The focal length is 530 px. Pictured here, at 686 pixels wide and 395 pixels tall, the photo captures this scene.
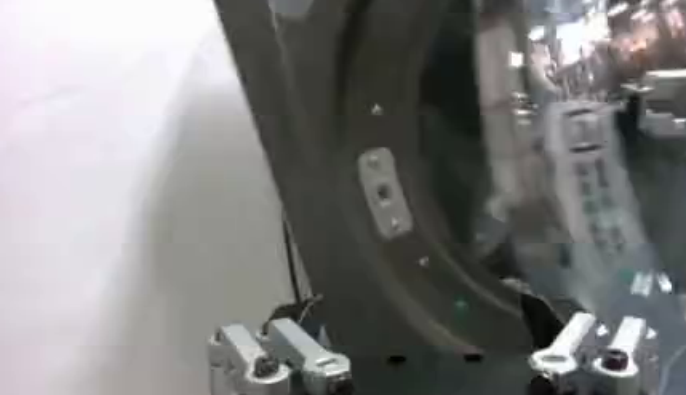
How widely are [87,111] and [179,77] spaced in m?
0.200

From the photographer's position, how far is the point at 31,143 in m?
1.140

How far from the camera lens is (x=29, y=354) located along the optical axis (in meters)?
1.117

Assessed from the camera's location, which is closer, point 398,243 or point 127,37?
point 398,243

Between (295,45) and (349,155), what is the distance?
0.368ft

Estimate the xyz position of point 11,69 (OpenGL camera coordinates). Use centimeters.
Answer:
(-66.1, 25.9, -113.6)

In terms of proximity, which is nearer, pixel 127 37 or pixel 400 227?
pixel 400 227

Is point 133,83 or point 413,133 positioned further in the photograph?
point 133,83

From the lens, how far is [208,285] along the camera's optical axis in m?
1.207

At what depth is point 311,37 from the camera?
48.5cm

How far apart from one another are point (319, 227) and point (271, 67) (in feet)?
0.508

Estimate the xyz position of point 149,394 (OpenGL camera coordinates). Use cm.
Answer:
(-39.9, -41.1, -116.3)

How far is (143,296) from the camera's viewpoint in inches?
46.20

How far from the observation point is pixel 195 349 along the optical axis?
119.1 cm

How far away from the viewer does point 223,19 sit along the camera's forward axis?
50.4 centimetres

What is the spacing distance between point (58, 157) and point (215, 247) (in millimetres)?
362

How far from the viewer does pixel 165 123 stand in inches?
47.65

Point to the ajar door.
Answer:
(643, 141)
